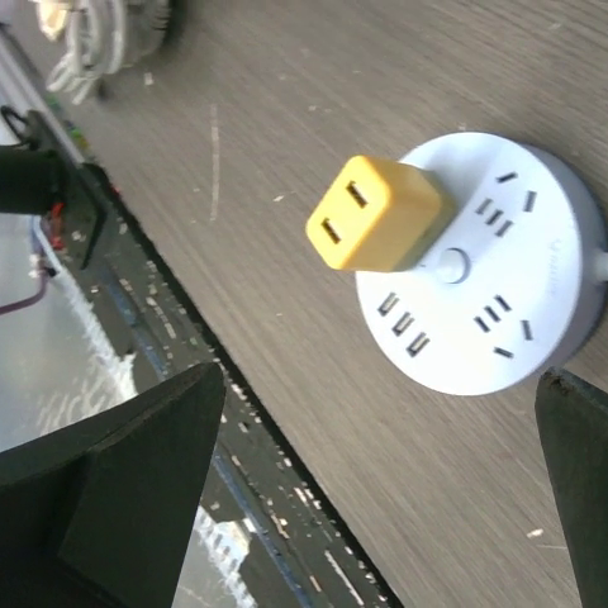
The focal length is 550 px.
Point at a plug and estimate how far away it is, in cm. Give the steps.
Pixel: (383, 214)
Edges: (347, 268), (414, 167)
Size in pixels = sqrt((414 - 347)^2 + (268 - 167)^2) = 121 px
Real size ≈ 4.6 cm
Depth = focal length * real size / size in pixels = 550 * 4.6 / 121 = 20.9 cm
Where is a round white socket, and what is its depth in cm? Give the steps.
Pixel: (480, 317)
Edges: (440, 390), (536, 148)
Size in pixels = sqrt((536 - 440)^2 + (390 - 148)^2) = 260 px
Real size ≈ 10.4 cm
Depth = focal length * real size / size in pixels = 550 * 10.4 / 260 = 22.0 cm
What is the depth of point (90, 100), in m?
0.501
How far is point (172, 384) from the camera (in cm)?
12.6
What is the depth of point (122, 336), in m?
0.477
